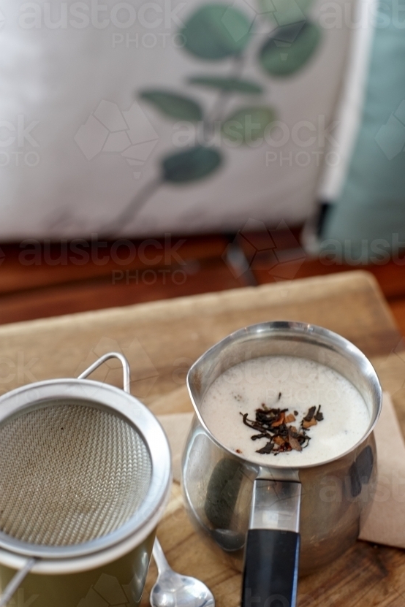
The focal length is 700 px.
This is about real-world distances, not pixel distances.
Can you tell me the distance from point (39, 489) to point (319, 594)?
0.21m

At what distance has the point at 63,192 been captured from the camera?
904 mm

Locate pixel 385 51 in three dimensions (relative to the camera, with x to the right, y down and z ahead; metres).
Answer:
(0.22, -0.30, 0.84)

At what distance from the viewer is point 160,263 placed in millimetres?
1035

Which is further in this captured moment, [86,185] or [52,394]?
[86,185]

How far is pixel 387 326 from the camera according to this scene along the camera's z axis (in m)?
0.65

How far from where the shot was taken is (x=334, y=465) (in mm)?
386

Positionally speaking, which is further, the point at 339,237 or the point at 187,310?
the point at 339,237

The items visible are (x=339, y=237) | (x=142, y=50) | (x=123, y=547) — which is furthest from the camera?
(x=339, y=237)

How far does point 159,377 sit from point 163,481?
0.23 meters

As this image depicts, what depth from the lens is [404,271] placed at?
1.07 meters

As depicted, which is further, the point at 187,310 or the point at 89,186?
the point at 89,186

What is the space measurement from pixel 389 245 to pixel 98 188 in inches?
17.1

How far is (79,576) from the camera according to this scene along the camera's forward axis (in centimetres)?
34

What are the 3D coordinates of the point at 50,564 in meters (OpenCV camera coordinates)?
(-0.07, 0.12, 0.32)

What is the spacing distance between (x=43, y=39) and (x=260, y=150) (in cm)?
31

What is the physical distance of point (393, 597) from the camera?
46 cm

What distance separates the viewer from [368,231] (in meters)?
1.00

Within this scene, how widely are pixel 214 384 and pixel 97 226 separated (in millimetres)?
549

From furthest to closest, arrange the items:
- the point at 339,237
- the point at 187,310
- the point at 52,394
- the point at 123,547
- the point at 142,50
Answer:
the point at 339,237 → the point at 142,50 → the point at 187,310 → the point at 52,394 → the point at 123,547

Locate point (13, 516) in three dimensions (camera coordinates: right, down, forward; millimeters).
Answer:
(-95, 108, 351)

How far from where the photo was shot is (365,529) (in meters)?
0.49

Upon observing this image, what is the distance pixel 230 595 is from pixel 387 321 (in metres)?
0.30
